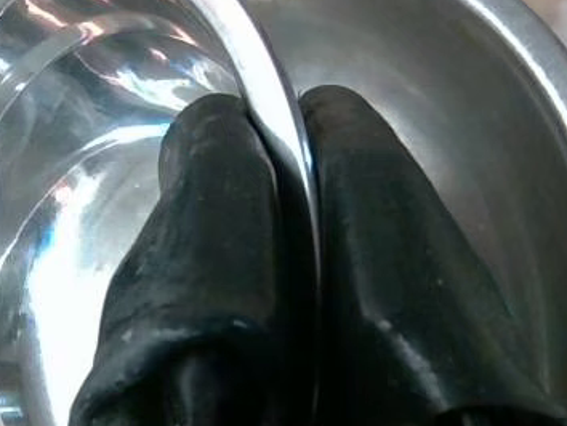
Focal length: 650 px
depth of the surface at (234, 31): 88 mm.
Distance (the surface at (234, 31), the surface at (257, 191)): 31 mm.
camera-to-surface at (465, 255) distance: 65 mm.
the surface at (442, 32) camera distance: 125 mm.
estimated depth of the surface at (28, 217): 172 mm.
